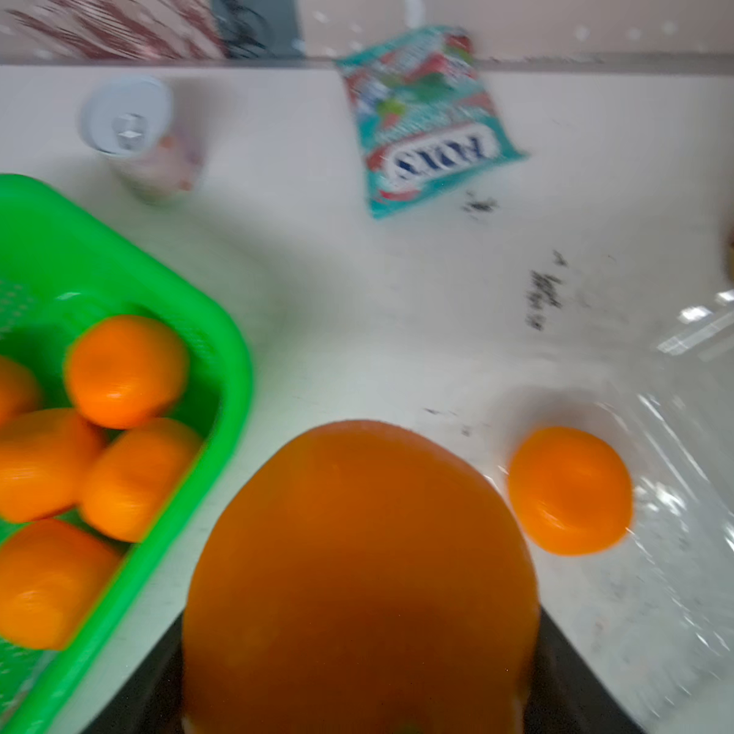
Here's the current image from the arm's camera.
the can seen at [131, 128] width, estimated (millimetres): 64
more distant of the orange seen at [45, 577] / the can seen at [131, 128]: can
